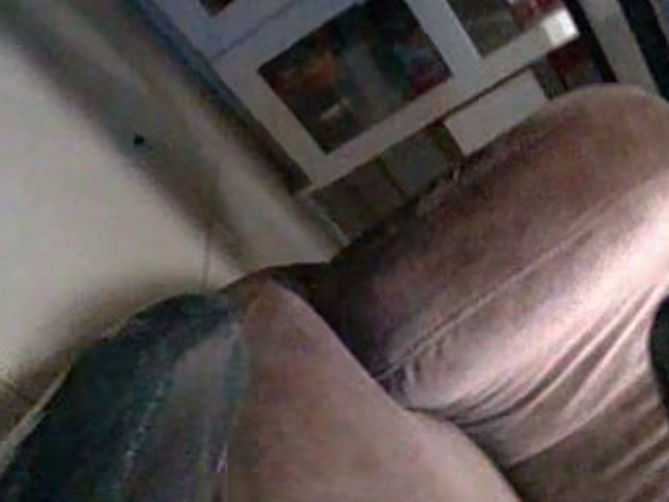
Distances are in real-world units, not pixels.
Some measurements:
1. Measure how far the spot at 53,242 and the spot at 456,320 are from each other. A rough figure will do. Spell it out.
fifty-eight centimetres
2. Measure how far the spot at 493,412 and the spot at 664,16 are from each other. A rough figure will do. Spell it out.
forty-one centimetres
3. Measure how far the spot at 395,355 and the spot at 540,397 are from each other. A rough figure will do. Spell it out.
twenty centimetres
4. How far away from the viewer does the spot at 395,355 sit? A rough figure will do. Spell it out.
fifty-seven centimetres
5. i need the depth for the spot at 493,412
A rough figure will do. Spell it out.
seventy centimetres
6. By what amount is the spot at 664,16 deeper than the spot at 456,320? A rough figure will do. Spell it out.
nineteen centimetres
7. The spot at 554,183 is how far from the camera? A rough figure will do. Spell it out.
fifty-four centimetres
